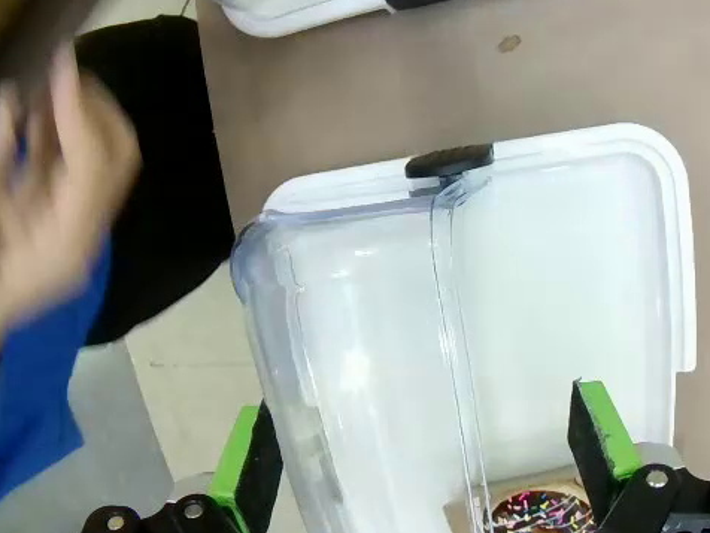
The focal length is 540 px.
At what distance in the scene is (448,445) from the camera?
0.419 metres

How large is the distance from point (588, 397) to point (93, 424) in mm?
2185

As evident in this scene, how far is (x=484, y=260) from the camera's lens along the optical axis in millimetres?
375

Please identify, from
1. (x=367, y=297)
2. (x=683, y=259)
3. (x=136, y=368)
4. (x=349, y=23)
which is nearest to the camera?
(x=367, y=297)

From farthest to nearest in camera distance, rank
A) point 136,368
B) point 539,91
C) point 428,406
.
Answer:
point 136,368 → point 428,406 → point 539,91

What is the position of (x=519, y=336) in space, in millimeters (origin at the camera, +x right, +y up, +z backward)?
(120, -52, -379)

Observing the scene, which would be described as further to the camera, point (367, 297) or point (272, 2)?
point (272, 2)

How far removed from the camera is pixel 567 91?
1.093ft

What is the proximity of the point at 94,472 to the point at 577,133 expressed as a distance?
2.301 m

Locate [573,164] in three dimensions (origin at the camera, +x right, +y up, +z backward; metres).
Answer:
(0.144, 0.067, -0.332)

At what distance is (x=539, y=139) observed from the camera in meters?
0.323

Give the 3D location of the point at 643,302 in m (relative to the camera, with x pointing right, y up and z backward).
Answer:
(0.203, -0.027, -0.344)

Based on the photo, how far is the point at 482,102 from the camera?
0.353 metres

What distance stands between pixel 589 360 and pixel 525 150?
0.163 meters

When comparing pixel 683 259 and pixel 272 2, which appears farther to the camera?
pixel 272 2

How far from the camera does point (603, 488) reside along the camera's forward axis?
0.102 meters

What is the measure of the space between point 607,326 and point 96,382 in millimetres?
1926

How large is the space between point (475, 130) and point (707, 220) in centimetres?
18.1

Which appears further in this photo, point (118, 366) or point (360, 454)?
point (118, 366)

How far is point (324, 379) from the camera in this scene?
22.6 cm

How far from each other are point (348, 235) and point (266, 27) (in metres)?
0.225

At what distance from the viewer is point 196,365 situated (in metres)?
1.675

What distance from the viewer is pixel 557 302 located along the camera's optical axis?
1.197 ft
